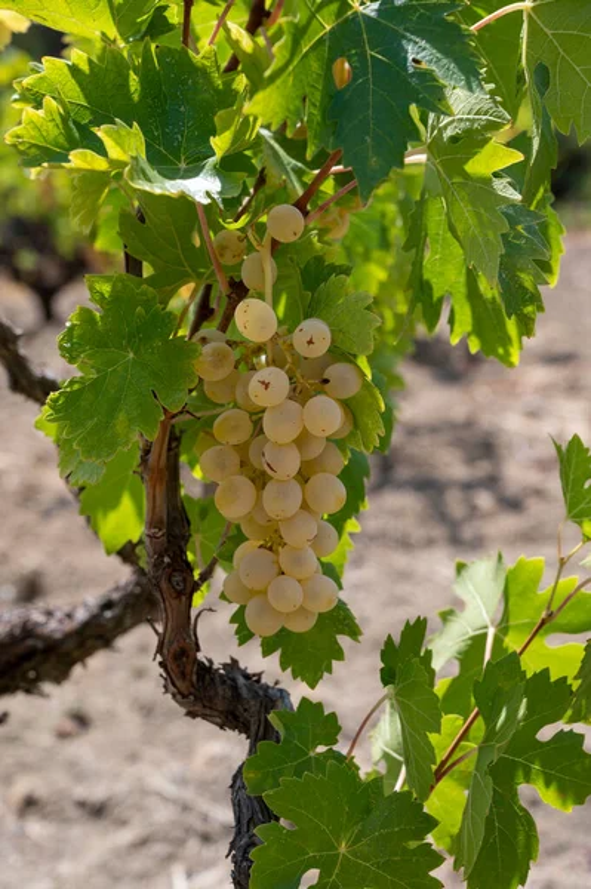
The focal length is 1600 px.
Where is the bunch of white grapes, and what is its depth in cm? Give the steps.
Location: (277, 451)
Opposite edges: (271, 211), (283, 626)
Size in the image = √((283 - 271)² + (626 - 211)²) = 415 px
Real size ≈ 18.6 cm
Depth = focal length × real size / size in the image = 1600 × 18.6 / 415 = 71.7 cm
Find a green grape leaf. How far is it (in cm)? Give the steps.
Location: (156, 119)
Opposite edges: (22, 80), (239, 181)
Size in the image = √((239 - 22)² + (181 - 80)²) = 239 px
Real size ≈ 10.3 cm
Depth = focal length × real size / size in the image = 1600 × 10.3 / 239 = 69.0 cm
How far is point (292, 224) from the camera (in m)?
0.674
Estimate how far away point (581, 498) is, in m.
0.818
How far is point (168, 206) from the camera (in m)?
0.724
